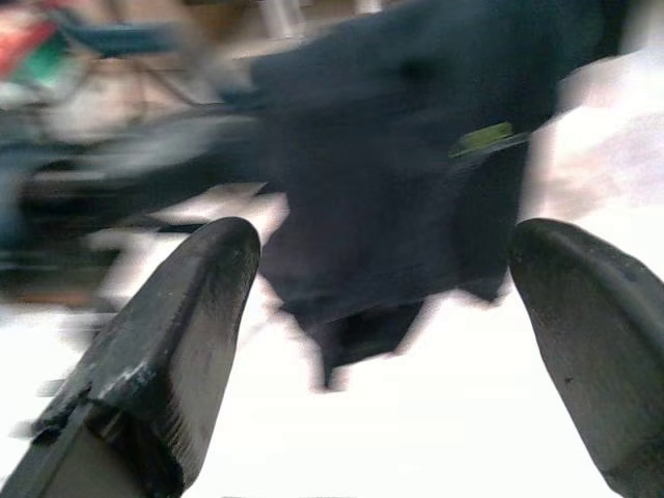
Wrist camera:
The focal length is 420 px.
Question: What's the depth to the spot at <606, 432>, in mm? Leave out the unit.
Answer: 68

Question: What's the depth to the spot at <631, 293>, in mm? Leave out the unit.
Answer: 67

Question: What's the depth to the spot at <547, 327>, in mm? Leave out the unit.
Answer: 83

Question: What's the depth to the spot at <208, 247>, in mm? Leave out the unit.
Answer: 80

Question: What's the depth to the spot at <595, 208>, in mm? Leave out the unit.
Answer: 978

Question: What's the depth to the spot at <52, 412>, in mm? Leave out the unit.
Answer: 69

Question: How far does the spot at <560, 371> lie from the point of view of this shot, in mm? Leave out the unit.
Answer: 81

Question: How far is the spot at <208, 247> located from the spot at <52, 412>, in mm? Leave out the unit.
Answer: 37

